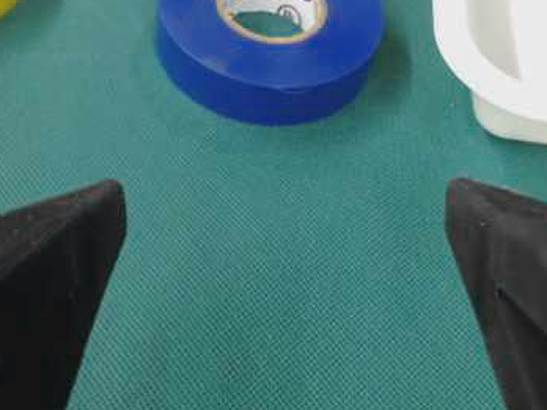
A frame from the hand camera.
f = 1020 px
If you stretched a string from point <451, 79> straight to point <195, 175>, how long would it be? In centimeters, please. Answer: 9.7
Depth to point <189, 329>, please. In centimeters, please. Answer: 27.3
Range to point <80, 261>? In centimeters, please. Answer: 13.7
